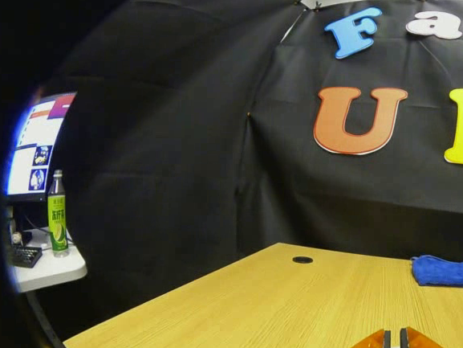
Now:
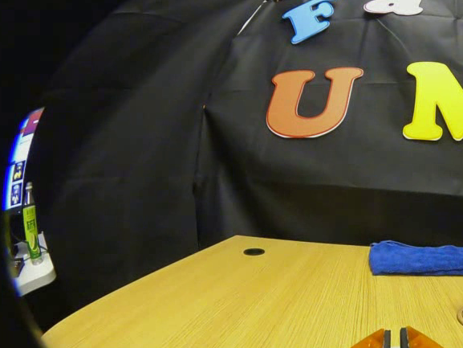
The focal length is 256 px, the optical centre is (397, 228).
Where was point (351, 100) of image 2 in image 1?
[397, 122]
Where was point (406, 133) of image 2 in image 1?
[447, 157]
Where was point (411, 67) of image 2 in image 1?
[453, 93]
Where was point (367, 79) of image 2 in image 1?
[411, 101]
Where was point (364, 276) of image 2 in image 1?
[412, 287]
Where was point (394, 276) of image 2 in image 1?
[438, 287]
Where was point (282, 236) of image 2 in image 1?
[324, 247]
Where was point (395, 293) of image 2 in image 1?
[442, 303]
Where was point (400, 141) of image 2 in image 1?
[442, 163]
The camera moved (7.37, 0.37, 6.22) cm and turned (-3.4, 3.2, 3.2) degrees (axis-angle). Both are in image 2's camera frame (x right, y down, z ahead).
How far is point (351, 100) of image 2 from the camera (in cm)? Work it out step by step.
In image 1: (397, 122)
Lens distortion: too large to triangulate
Depth by eye ~ 69.7 cm
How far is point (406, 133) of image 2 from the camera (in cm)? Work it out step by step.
In image 1: (447, 157)
Lens distortion: too large to triangulate
Depth by eye ~ 69.6 cm
